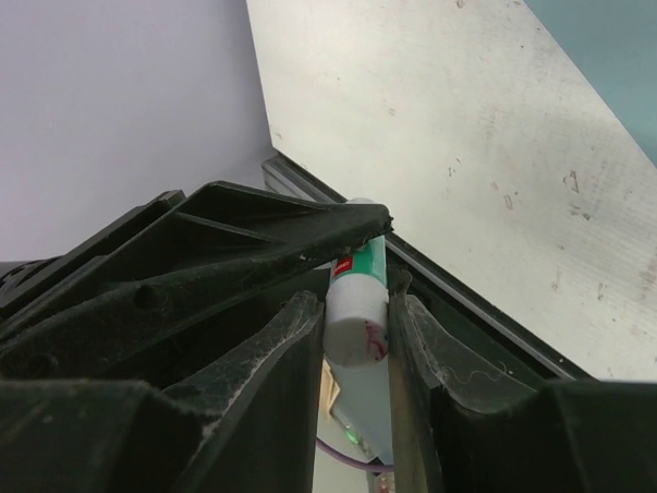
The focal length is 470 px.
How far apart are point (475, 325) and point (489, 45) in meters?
0.259

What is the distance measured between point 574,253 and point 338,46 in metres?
0.296

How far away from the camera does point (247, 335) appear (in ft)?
0.600

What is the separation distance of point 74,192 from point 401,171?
0.438 metres

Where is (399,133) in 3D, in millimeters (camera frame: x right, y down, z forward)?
(67, -105, 434)

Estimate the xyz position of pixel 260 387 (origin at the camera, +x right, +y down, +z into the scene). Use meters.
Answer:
(-0.010, 0.021, 0.072)

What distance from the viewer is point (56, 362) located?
5.40 inches

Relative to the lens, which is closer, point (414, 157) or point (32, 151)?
point (414, 157)

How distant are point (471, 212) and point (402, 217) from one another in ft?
0.346

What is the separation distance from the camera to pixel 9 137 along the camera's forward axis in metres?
0.569

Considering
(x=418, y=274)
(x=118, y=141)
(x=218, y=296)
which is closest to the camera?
(x=218, y=296)

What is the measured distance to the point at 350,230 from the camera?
0.158m

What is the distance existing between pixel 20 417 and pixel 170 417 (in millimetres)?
12

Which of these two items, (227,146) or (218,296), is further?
(227,146)

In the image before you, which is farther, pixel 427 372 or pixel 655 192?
pixel 655 192

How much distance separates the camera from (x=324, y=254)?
15.8 cm

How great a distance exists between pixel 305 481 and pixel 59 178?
62.8 cm

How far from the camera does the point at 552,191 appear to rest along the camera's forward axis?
310 mm

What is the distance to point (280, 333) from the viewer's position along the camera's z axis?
0.103 meters

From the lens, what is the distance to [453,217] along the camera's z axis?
415 mm

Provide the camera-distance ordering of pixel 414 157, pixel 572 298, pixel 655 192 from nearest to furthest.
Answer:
pixel 655 192 < pixel 572 298 < pixel 414 157

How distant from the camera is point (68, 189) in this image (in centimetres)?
63.0

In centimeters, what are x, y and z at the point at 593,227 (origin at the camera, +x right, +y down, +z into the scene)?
(17.2, -1.2, 29.3)
